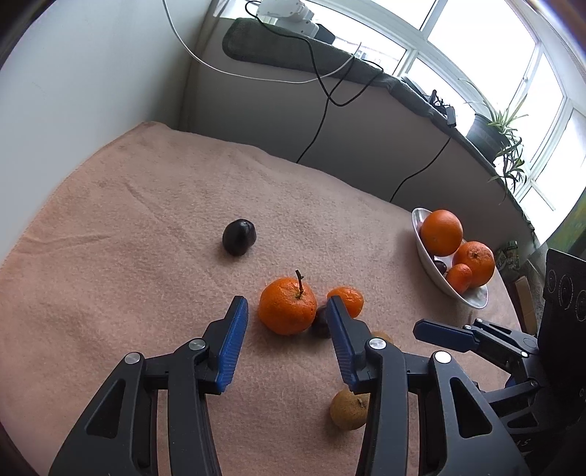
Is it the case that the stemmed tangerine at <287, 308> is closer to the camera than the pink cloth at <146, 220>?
Yes.
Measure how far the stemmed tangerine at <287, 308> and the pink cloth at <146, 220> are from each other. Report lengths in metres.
0.130 m.
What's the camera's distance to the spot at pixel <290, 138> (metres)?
0.402 m.
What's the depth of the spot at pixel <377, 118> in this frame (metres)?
0.365 m.
